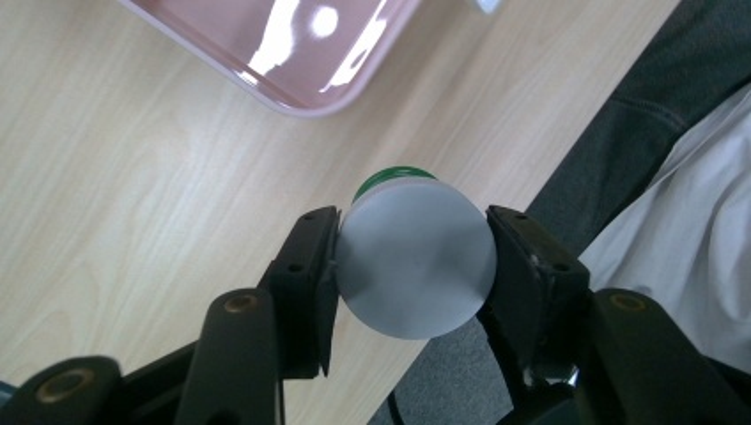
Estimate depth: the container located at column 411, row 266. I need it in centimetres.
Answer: 9.3 cm
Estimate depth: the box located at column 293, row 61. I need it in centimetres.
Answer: 25.6 cm
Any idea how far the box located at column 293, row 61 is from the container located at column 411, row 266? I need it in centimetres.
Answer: 21.0 cm
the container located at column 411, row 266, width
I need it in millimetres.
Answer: 40 mm
